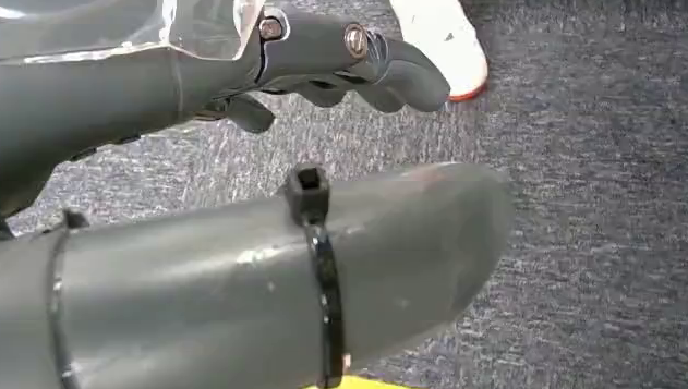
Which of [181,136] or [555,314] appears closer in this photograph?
[555,314]

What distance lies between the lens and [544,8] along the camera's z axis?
0.717m

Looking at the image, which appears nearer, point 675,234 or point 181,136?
point 675,234

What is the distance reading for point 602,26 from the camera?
0.683m

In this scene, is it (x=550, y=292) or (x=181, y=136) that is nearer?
(x=550, y=292)

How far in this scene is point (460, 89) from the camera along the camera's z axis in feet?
2.247

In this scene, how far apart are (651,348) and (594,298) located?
80mm

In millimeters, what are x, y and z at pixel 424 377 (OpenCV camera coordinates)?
(104, 237, 594)

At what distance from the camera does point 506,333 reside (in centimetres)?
58.6

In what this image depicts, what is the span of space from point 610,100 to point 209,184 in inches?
23.93

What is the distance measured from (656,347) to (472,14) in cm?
52.8

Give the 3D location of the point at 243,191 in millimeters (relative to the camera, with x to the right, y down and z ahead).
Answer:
(-163, -5, 756)

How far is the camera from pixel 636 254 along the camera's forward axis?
577mm

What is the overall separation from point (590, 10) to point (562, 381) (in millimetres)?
522

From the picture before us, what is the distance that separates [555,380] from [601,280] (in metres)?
0.136

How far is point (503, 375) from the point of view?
57.1 centimetres

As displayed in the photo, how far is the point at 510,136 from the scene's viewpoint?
0.667 metres

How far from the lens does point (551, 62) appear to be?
68.6 centimetres

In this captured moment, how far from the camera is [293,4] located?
33.42 inches

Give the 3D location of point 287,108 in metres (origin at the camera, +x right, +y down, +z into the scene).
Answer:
(-0.094, -0.141, 0.777)

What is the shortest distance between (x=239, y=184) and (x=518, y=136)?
430 mm
